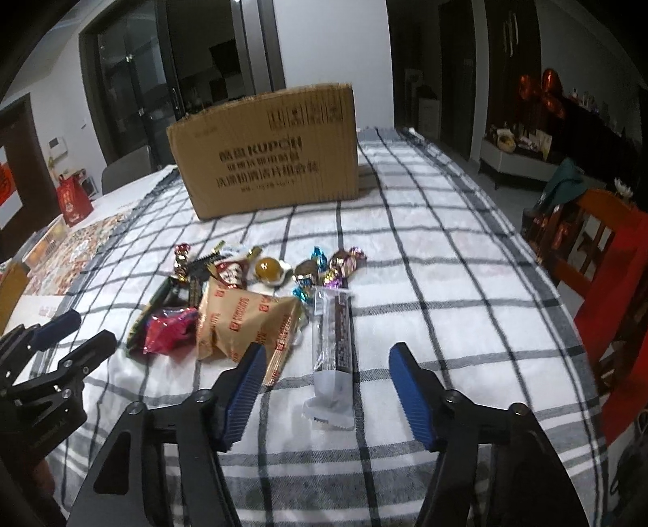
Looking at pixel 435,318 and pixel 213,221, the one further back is pixel 213,221.
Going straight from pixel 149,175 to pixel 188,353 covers 0.864 metres.
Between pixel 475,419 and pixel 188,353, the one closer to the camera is pixel 475,419.
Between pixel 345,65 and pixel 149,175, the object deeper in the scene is pixel 345,65.
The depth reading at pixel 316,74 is 1.021 metres.
